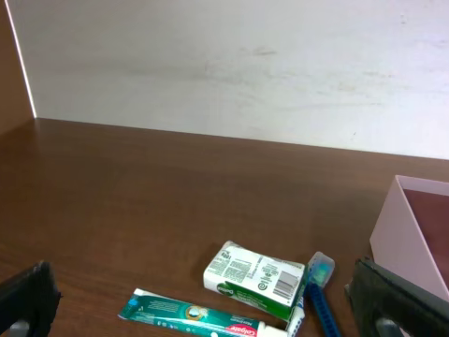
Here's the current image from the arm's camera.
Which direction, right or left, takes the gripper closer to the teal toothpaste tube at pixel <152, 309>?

Left

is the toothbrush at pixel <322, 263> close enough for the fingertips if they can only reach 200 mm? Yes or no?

No

